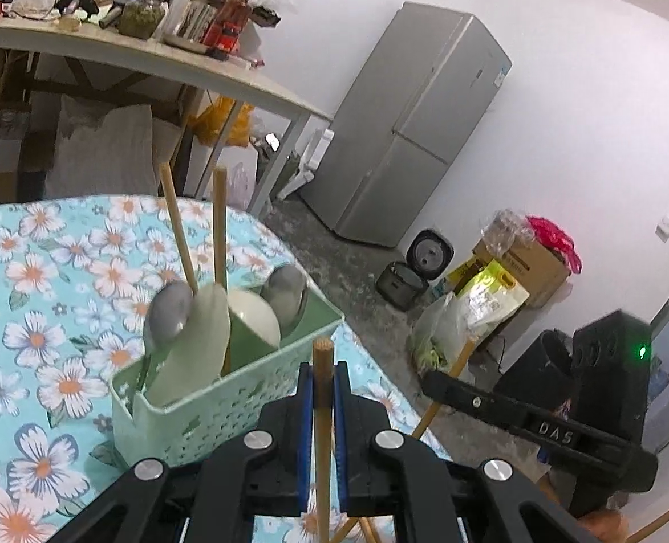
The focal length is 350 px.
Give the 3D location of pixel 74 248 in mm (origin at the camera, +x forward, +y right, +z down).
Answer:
(355, -327, -34)

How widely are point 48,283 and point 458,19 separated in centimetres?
217.2

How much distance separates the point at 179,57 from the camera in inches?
23.36

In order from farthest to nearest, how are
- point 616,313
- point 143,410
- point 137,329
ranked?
point 137,329
point 616,313
point 143,410

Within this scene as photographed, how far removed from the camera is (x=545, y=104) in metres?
1.802

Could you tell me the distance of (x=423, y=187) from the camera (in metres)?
2.277

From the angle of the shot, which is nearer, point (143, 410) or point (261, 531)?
point (143, 410)

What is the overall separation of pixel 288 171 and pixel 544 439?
201.8 cm

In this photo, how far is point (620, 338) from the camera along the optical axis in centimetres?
16.6

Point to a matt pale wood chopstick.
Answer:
[323, 438]

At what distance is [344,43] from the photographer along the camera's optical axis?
1957 millimetres

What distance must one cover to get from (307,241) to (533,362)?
1.370 meters

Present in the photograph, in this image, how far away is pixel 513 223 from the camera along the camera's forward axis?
167.7 centimetres

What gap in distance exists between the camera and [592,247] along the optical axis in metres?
1.597

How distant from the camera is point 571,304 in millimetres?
1664

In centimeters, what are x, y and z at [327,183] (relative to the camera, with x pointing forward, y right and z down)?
(224.9, -4.6, -57.5)

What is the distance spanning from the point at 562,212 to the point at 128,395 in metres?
2.192

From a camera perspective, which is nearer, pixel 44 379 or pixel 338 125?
pixel 44 379
